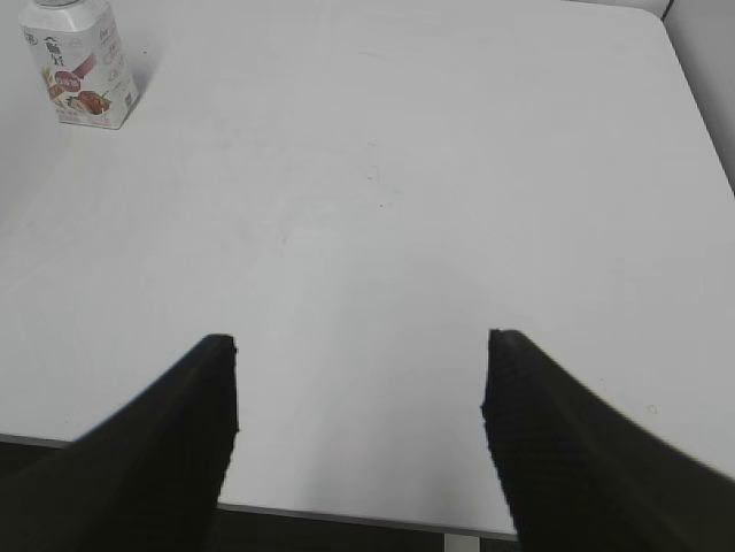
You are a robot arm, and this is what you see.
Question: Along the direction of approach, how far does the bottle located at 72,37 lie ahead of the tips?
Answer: Around 336 mm forward.

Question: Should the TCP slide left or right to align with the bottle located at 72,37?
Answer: Easy: left.

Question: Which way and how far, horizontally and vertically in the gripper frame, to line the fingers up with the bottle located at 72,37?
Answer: It's 200 mm left and 47 mm up.

